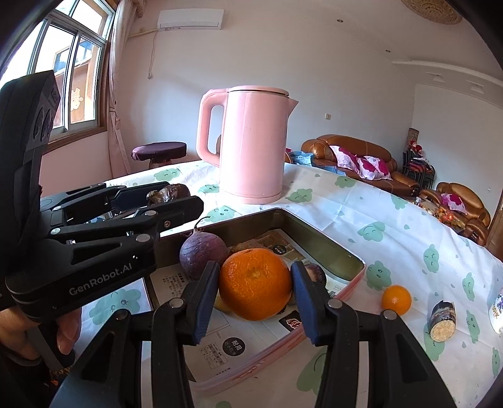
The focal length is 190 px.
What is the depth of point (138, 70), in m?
1.523
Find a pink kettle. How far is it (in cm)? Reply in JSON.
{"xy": [251, 144], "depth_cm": 33.6}
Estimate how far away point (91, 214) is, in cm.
11.0
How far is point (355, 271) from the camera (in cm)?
18.7
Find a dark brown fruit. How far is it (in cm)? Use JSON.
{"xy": [316, 273], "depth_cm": 17.6}
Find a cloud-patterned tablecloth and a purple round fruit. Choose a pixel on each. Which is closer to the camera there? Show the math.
Cloud-patterned tablecloth: pixel (393, 238), depth ≈ 29.3 cm
Purple round fruit: pixel (203, 253), depth ≈ 17.6 cm
Depths: 17.6 < 29.3
Closer to the camera: purple round fruit
